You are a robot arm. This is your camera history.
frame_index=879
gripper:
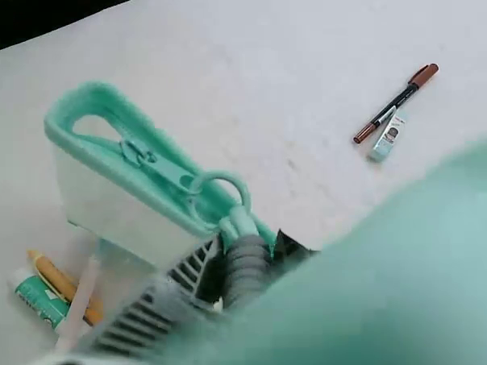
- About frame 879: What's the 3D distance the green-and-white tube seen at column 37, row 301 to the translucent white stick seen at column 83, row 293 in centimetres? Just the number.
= 3.5
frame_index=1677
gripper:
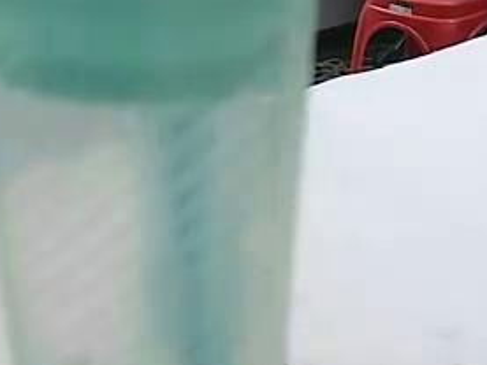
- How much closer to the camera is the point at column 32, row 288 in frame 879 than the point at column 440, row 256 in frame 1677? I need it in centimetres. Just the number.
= 7.8
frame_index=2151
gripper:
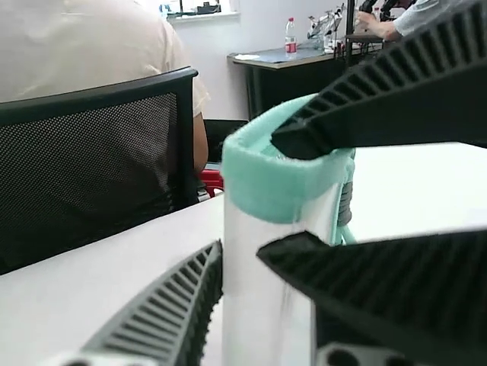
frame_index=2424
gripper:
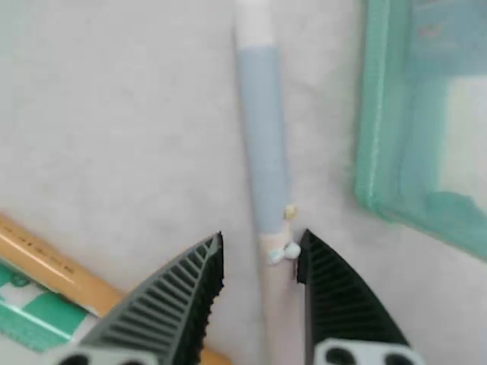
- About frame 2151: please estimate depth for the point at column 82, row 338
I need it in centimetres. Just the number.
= 31.0
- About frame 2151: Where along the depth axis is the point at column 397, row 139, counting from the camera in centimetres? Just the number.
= 8.1
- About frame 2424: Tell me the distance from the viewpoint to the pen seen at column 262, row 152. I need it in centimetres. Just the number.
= 11.6
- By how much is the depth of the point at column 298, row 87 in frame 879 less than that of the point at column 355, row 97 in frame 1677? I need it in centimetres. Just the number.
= 14.0
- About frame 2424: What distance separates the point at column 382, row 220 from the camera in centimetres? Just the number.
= 12.5
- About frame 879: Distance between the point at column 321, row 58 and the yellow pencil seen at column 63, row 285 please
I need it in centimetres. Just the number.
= 36.6
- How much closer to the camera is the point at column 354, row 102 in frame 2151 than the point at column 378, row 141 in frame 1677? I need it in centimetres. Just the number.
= 41.5
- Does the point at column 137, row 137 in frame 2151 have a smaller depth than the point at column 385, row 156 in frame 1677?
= Nope
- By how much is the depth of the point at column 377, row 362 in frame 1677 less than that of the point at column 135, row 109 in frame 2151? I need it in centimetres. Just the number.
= 24.5
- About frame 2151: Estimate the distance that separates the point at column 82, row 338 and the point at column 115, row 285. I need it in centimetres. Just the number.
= 6.5
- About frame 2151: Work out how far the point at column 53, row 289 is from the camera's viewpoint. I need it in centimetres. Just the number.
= 37.0
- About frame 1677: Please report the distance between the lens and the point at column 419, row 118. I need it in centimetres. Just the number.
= 52.5
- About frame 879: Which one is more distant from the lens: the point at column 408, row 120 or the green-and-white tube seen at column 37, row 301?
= point at column 408, row 120
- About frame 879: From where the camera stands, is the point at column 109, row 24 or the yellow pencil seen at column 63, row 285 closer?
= yellow pencil seen at column 63, row 285
